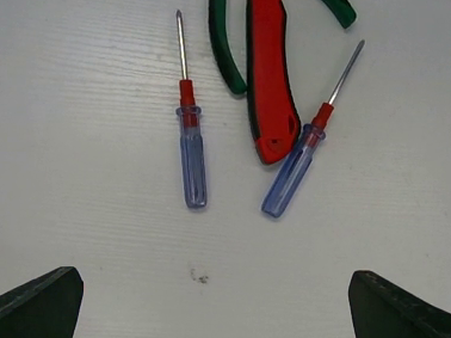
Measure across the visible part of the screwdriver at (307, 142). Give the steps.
Actual size ≈ 16.5 cm
Edge pixels: (270, 214), (363, 40)
Size in pixels = √((363 − 270)² + (214 − 40)²) = 197 px
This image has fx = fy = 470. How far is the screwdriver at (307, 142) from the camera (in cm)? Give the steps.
Depth = focal length × actual size ÷ size in pixels = 470 × 16.5 ÷ 197 = 39.4 cm
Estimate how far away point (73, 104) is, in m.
0.372
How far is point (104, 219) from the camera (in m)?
0.377
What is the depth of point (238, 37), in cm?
38.0
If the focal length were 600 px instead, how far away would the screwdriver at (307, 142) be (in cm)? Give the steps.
Depth = focal length × actual size ÷ size in pixels = 600 × 16.5 ÷ 197 = 50.3 cm
